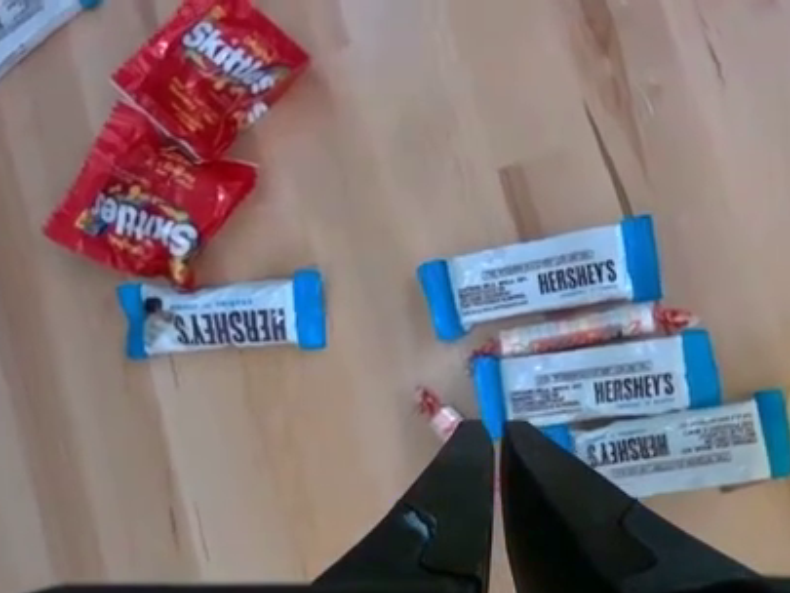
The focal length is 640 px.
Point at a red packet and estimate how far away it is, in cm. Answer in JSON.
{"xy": [149, 203], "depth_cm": 27.9}
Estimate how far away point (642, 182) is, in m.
0.26
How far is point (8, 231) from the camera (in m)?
0.31
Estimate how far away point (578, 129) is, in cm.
26.9
